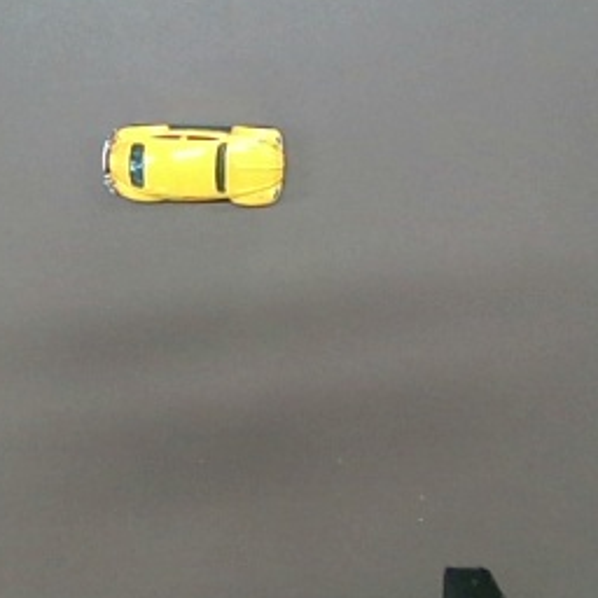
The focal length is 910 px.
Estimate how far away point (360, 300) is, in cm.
57.7
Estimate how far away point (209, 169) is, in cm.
53.8
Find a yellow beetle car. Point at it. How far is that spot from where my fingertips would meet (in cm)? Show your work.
Where the fingertips would meet: pixel (179, 583), depth ≈ 16.4 cm
Yellow beetle car: pixel (160, 162), depth ≈ 53.6 cm
Forward = object depth - fingertip depth = 53.6 - 16.4 = 37.2 cm
Right of the fingertips ≈ -3.5 cm
Down from the fingertips ≈ -10.9 cm
Total distance = √(forward² + right² + down²) = √(37.2² + (-3.5)² + (-10.9)²) = 38.9 cm
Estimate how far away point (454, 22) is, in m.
0.549
